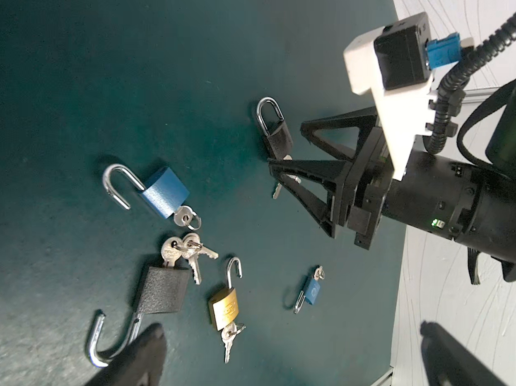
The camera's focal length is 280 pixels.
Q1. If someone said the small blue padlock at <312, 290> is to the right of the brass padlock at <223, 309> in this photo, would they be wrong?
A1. no

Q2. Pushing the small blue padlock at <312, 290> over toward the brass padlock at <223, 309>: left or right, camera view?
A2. left

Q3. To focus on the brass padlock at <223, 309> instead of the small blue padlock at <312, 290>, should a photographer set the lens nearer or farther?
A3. nearer

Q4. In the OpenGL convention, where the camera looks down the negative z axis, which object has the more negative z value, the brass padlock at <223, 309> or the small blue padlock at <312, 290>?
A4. the small blue padlock

